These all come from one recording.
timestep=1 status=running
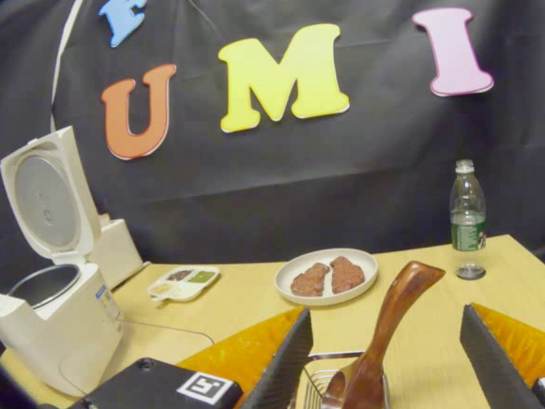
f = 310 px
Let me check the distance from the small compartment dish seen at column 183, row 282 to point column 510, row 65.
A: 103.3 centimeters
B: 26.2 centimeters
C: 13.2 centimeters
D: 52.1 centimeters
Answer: A
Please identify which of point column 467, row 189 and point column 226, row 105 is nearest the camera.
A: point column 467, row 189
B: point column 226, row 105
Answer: A
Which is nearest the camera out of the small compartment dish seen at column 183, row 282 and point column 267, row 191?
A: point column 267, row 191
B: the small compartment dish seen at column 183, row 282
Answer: B
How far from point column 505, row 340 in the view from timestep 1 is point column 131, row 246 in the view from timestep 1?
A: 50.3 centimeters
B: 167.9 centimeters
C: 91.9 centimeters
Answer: C
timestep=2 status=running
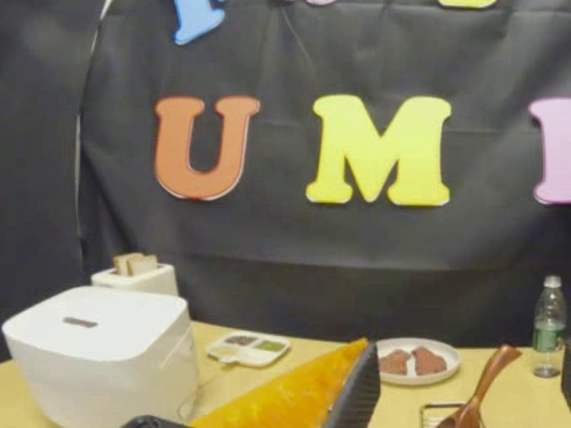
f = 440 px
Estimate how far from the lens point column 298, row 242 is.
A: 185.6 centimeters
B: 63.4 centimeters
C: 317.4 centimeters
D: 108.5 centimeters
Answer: D
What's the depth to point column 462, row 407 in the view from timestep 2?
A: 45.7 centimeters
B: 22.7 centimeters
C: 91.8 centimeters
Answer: A
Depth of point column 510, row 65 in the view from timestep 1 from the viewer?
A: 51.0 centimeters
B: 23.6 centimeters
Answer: A
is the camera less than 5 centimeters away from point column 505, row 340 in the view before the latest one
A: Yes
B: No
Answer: B
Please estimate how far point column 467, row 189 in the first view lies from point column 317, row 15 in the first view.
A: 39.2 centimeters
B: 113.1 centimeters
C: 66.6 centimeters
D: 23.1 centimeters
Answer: C
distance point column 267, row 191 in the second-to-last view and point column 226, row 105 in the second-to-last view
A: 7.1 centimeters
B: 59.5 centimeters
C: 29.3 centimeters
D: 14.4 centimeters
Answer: C
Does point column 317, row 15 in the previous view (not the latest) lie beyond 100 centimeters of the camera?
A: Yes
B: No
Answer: B
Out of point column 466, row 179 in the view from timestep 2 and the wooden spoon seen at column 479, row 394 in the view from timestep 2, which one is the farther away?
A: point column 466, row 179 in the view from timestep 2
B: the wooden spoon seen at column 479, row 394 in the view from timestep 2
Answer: A
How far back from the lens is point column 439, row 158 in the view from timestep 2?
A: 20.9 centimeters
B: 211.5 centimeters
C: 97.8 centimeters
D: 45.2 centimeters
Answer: C
